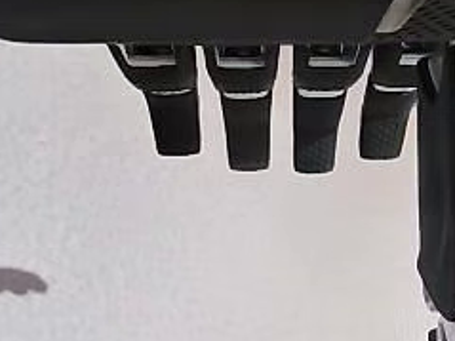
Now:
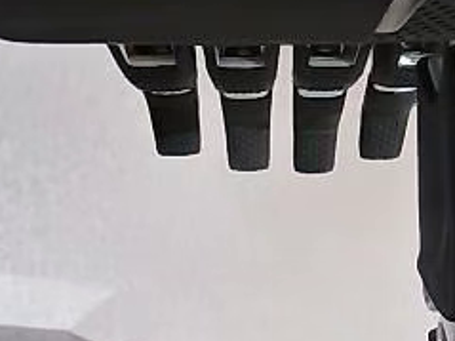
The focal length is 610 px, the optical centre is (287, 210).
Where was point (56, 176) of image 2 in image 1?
[123, 262]
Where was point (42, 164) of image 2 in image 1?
[110, 253]
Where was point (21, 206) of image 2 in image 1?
[93, 296]
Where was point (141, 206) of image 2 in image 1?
[207, 283]
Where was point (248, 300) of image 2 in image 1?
out of view
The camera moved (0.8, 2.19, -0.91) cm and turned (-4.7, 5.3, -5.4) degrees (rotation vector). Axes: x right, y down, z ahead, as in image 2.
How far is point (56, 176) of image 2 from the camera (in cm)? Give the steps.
Same point in image 1: (123, 262)
Lens distortion: small
Without the rotation = (123, 262) rotated by (4.7, -5.3, 5.4) degrees = (59, 194)
Parallax in y = 194 − 176 = 18 px
Pixels from centre = 194 − 210 = -16 px
Depth = (focal length × move down − pixels from centre × move ahead) ÷ parallax = (610 × 2.19 − (-16) × (-0.91)) ÷ 18 = (1335.9 − 14.56) ÷ 18 = 1321.34 ÷ 18 = 73.4 cm
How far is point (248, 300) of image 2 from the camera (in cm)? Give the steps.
Same point in image 1: out of view, so can't triangulate
Depth ≈ 93.5 cm
